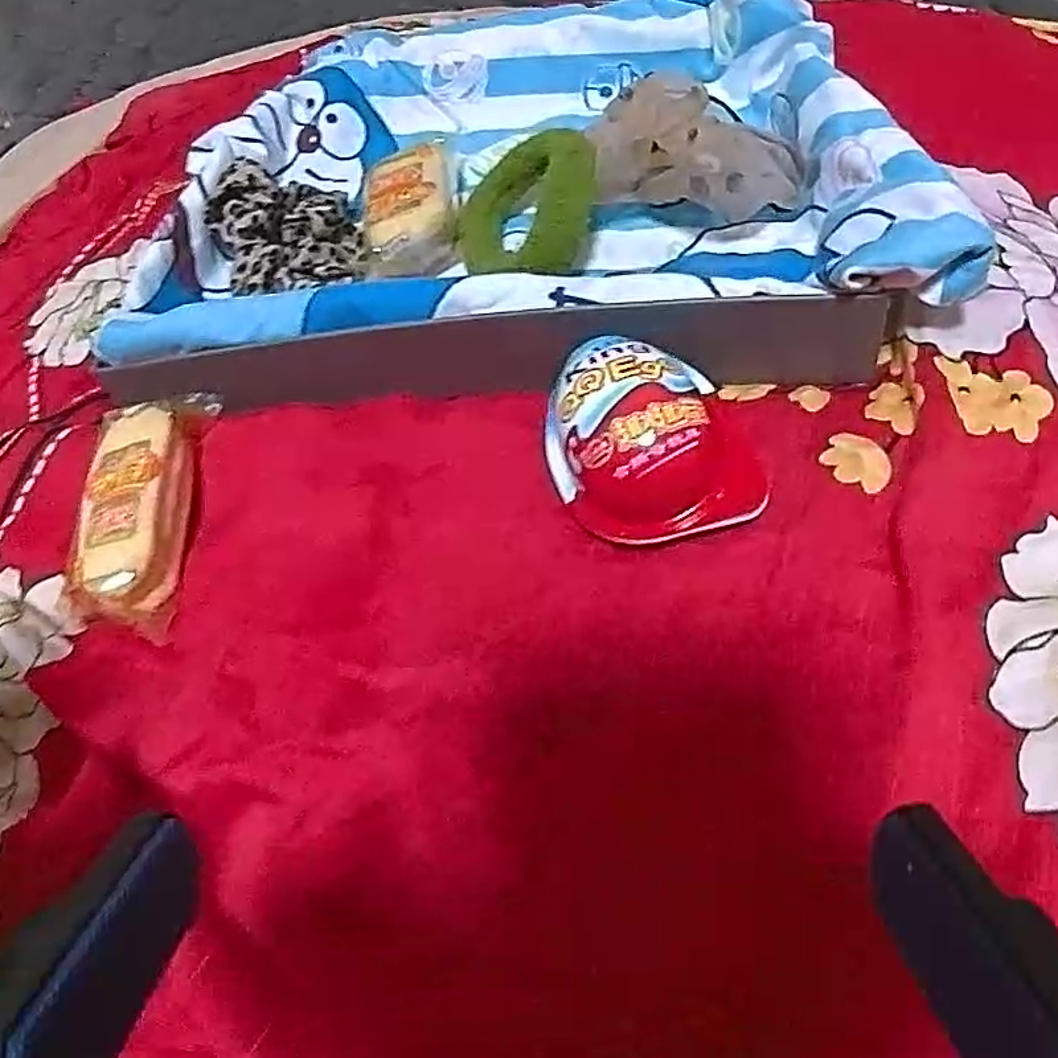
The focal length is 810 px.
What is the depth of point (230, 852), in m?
0.201
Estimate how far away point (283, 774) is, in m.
0.211
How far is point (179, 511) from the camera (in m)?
0.271
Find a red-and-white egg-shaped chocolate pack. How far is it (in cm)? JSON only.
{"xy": [646, 443], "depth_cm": 21.2}
